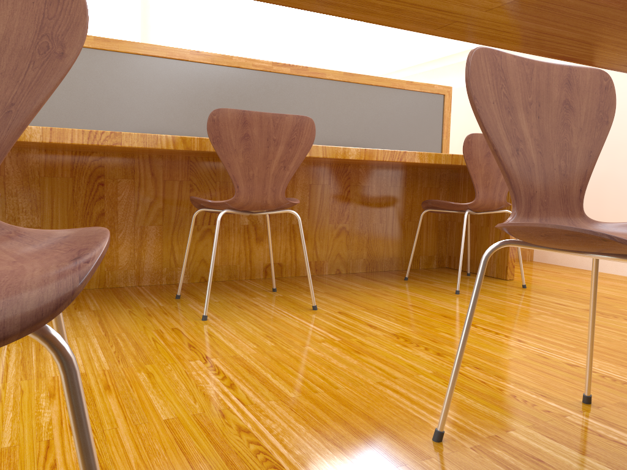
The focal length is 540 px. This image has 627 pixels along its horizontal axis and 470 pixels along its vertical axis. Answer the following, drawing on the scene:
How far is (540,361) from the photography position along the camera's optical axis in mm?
1432

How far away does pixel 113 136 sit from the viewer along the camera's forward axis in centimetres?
179

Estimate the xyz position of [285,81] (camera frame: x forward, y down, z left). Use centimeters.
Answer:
(259, -73, 14)

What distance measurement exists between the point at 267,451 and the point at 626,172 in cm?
279

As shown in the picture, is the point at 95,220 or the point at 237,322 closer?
the point at 237,322

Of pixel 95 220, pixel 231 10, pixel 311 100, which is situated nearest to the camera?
pixel 95 220

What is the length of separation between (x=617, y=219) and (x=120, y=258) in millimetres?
2591

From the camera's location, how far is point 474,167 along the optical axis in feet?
7.63

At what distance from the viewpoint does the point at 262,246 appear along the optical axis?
2.56 m

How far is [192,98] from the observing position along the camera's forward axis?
7.85 ft

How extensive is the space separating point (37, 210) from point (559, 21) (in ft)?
7.02

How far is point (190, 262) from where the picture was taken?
2.41 m

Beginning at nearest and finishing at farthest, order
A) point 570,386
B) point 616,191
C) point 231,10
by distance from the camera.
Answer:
point 570,386 < point 616,191 < point 231,10

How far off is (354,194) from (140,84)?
44.9 inches

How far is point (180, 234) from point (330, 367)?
1.25m

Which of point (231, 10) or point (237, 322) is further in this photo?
point (231, 10)

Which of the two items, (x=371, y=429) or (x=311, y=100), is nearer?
(x=371, y=429)

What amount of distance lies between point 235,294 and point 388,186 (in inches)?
43.3

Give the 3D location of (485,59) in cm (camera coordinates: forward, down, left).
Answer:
(92, -30, -29)

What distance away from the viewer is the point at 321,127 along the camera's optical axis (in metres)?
2.70

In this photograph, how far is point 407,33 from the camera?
4.60 metres

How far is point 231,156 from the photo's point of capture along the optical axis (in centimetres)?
178

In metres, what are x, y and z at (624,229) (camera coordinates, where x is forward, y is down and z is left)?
(1.01, -0.01, -0.58)
